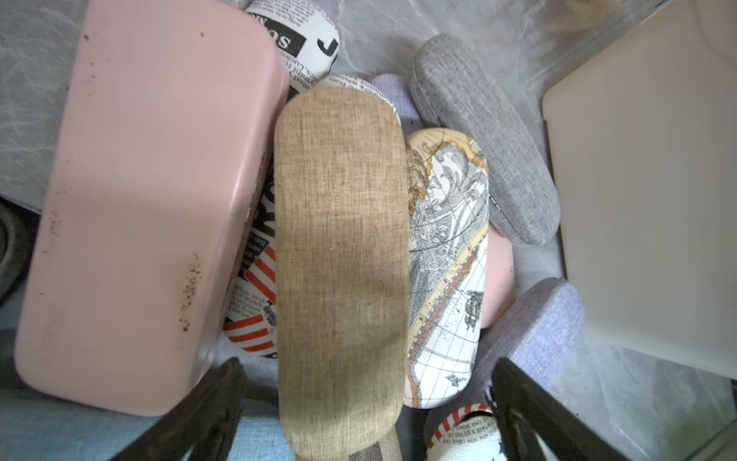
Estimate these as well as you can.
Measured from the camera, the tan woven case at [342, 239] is 0.108 m away.
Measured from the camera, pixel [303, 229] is 0.105 m away.
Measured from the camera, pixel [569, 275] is 0.275 m away.
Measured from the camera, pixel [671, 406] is 0.339 m away.
